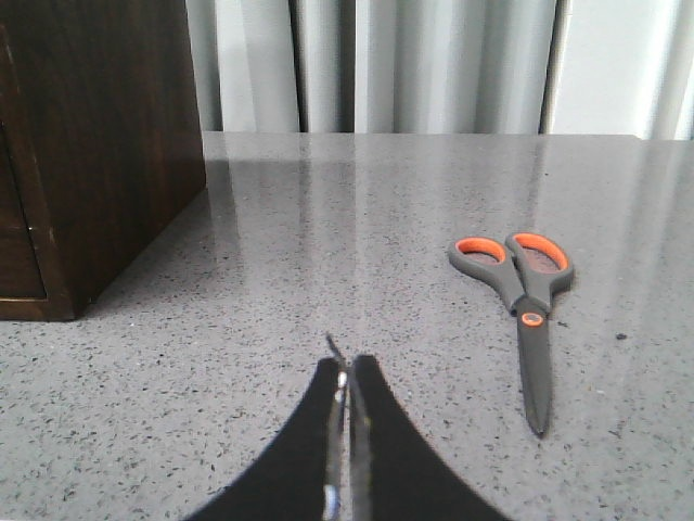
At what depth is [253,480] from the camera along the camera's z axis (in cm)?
7.1

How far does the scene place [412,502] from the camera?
66 millimetres

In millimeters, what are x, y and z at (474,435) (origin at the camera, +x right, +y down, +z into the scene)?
(51, 77, 222)

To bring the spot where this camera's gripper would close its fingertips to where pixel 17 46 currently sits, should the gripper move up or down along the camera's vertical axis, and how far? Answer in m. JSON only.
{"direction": "up", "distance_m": 0.125}

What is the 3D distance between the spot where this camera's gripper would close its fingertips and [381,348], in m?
0.162

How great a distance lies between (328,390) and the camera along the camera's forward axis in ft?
0.317

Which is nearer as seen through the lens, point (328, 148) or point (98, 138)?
point (98, 138)

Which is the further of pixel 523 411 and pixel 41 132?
pixel 41 132

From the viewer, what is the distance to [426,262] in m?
0.370

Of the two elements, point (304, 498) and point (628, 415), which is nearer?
point (304, 498)

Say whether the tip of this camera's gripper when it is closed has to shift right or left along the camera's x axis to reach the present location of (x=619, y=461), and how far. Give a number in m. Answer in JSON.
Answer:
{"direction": "right", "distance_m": 0.104}

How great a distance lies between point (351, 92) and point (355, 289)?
457 millimetres

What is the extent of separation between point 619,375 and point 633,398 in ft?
0.056

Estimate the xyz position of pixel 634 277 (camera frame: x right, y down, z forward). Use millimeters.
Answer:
(184, 18, 346)

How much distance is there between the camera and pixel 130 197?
36.3cm

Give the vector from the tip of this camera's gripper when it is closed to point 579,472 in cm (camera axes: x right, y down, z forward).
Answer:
(8.6, 5.3, 8.7)

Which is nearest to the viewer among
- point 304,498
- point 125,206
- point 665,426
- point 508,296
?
point 304,498

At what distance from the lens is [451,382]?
0.252 metres

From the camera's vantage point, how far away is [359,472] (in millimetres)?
87

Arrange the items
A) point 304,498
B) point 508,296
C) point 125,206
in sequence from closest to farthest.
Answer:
point 304,498
point 508,296
point 125,206

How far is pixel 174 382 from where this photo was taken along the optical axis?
0.255 metres

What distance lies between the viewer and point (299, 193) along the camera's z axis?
506mm

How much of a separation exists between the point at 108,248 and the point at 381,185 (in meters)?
0.272

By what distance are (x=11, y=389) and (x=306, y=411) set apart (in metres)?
0.225

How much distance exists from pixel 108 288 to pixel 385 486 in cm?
31.0

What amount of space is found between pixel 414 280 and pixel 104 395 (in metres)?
0.190

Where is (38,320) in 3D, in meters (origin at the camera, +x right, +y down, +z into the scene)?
(-0.176, 0.040, 0.302)
